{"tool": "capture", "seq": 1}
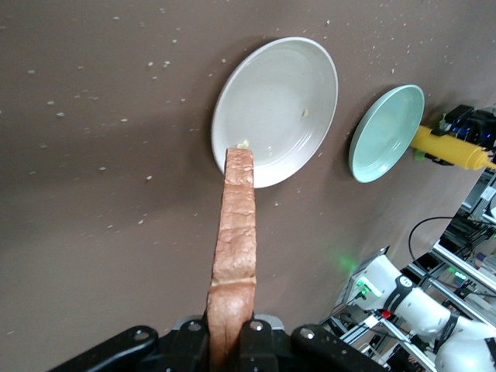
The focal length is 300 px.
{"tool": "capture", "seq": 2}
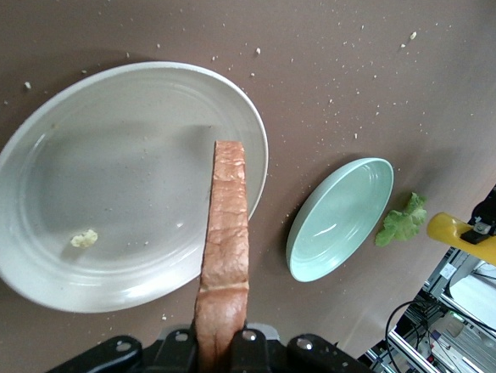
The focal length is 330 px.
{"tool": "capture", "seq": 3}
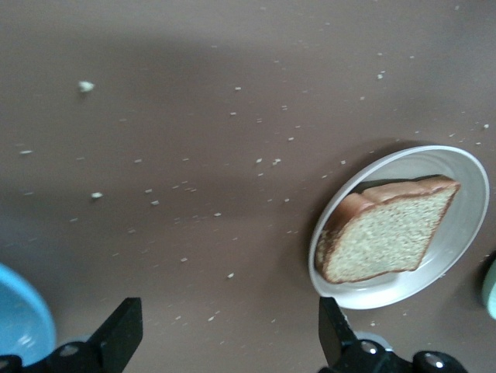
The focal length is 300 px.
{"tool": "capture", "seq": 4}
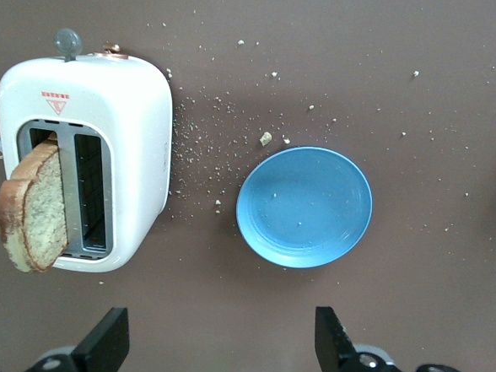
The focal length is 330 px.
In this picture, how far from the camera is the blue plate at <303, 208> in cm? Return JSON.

{"answer_cm": 49.7}

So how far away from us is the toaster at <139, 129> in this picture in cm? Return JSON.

{"answer_cm": 31.9}

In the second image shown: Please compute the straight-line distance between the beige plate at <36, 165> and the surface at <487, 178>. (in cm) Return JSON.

{"answer_cm": 121.5}

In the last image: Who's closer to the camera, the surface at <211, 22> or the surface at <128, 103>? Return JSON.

{"answer": "surface at <128, 103>"}

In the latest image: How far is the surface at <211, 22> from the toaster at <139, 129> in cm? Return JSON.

{"answer_cm": 18.2}

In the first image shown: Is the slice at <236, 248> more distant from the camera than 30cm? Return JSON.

{"answer": false}

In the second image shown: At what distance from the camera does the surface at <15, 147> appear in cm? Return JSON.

{"answer_cm": 16.2}

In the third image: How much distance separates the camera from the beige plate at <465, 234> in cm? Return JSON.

{"answer_cm": 33.3}

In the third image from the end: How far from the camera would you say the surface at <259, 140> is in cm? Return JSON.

{"answer_cm": 27.0}

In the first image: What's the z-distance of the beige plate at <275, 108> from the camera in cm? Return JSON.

{"answer_cm": 40.0}

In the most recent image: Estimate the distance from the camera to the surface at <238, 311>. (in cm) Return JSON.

{"answer_cm": 58.2}

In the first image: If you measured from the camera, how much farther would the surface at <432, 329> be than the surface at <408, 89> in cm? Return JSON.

{"answer_cm": 31.8}

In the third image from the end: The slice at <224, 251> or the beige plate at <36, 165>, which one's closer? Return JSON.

{"answer": "slice"}

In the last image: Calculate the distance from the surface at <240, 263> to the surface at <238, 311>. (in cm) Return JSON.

{"answer_cm": 10.3}

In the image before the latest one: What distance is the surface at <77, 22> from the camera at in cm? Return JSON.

{"answer_cm": 17.8}

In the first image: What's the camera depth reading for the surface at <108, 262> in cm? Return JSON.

{"answer_cm": 37.9}

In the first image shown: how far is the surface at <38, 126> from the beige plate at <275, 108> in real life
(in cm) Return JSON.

{"answer_cm": 26.4}

